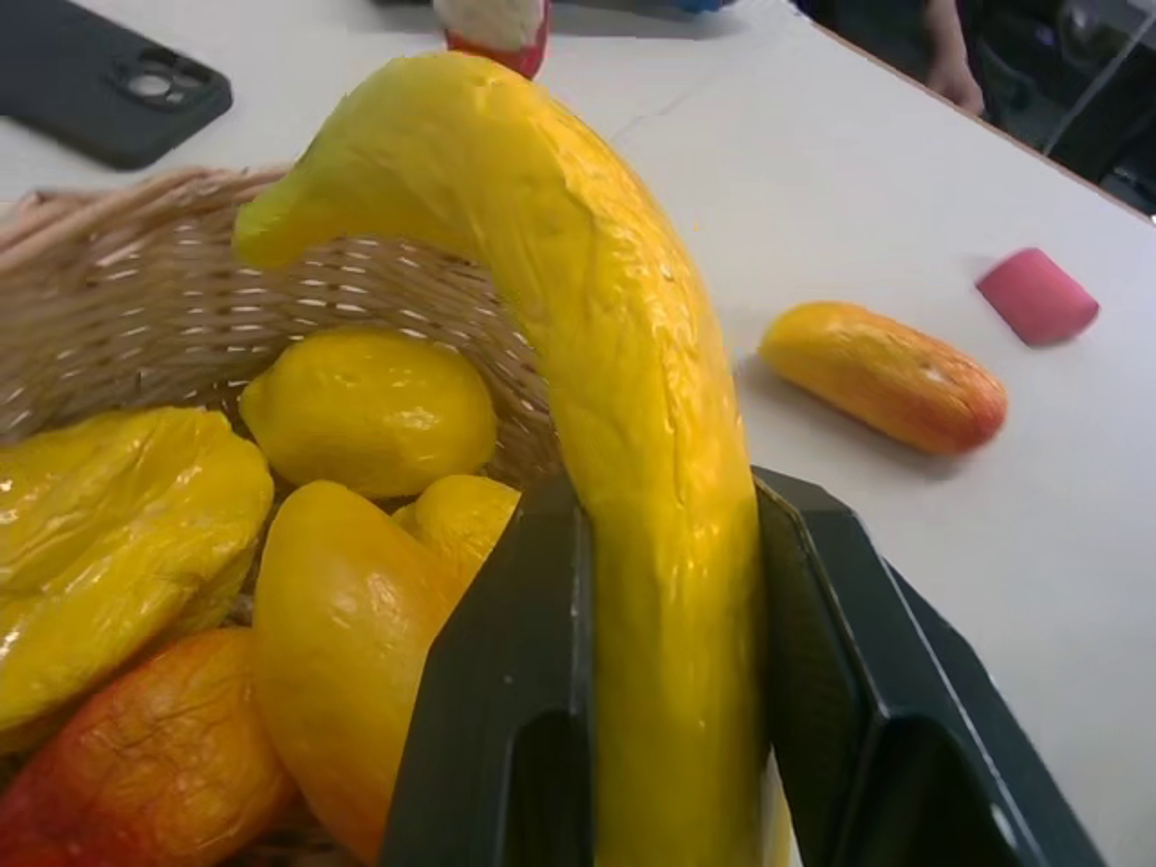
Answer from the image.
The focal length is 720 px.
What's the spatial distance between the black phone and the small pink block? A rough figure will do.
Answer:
529mm
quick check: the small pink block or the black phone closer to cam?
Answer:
The black phone
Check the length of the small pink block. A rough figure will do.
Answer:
62mm
